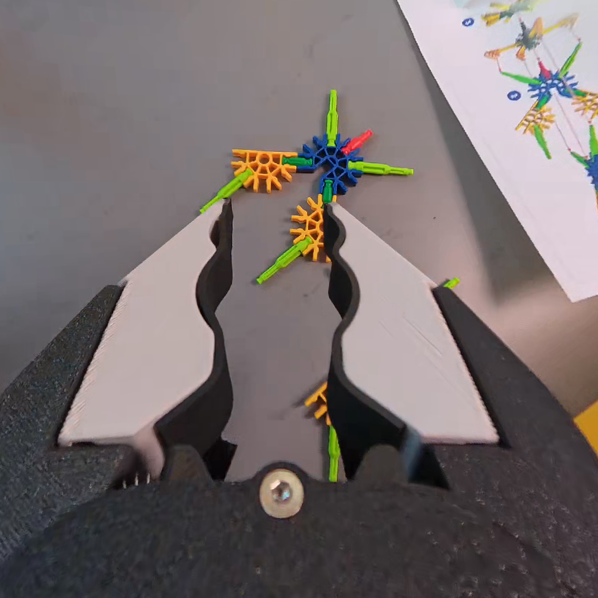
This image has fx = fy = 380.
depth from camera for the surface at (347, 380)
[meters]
I'd say 0.075 meters.

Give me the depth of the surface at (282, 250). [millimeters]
Estimated at 214 millimeters.

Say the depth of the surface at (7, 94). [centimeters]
Depth: 21.3 centimeters.

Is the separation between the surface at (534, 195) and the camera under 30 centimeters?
yep

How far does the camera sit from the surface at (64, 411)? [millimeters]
Somewhere near 68 millimeters.

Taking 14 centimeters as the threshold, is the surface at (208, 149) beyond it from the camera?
yep

